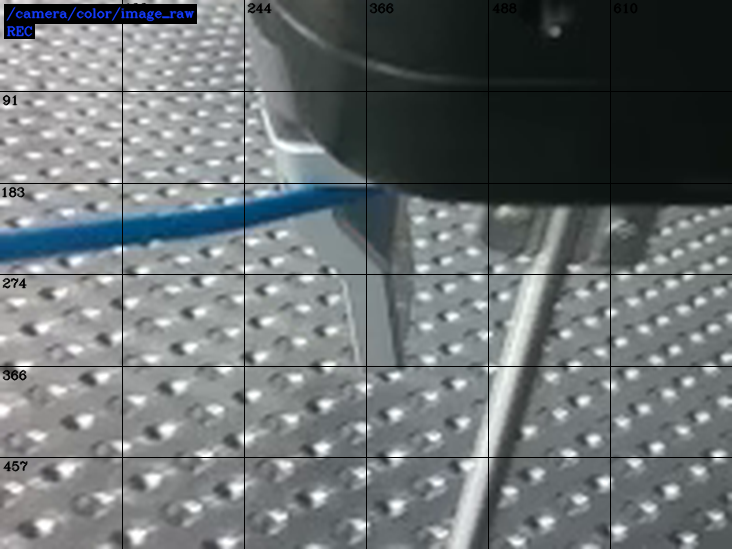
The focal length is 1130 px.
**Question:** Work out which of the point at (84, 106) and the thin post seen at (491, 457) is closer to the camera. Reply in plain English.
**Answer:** The thin post seen at (491, 457) is closer to the camera.

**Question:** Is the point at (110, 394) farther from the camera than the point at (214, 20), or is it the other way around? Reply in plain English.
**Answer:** The point at (214, 20) is further away.

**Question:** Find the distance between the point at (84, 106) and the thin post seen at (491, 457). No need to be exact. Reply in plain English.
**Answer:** The distance is about 12 inches.

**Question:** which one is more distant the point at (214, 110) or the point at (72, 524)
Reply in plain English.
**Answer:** The point at (214, 110).

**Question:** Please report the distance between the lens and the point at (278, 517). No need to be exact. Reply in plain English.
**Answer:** That's 11 inches.

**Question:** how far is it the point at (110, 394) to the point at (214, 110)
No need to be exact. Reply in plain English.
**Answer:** About 8 inches apart.

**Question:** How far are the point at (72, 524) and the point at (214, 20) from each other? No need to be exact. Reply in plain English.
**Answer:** About 15 inches, straight-line.

